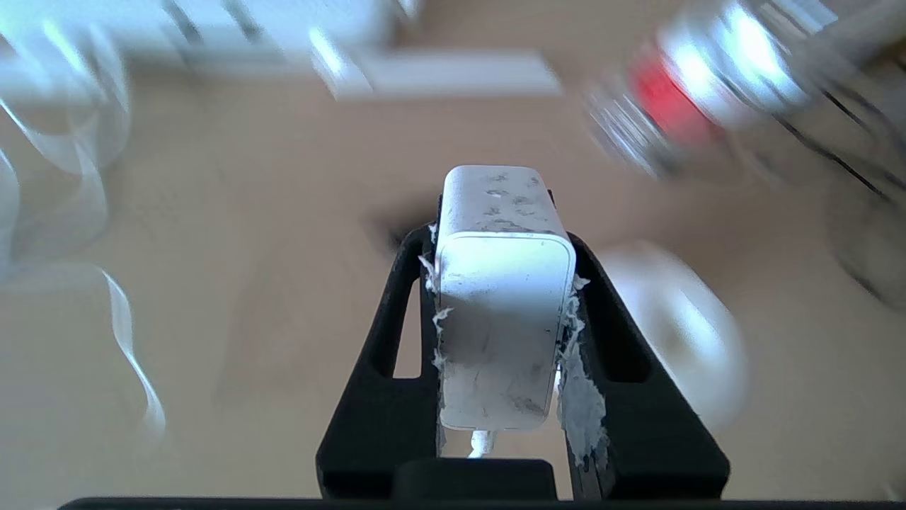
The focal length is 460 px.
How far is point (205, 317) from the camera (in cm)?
27.0
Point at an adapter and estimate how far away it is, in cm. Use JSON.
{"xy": [499, 297], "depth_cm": 10.2}
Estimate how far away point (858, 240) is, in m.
0.471
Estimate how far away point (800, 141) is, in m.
0.469
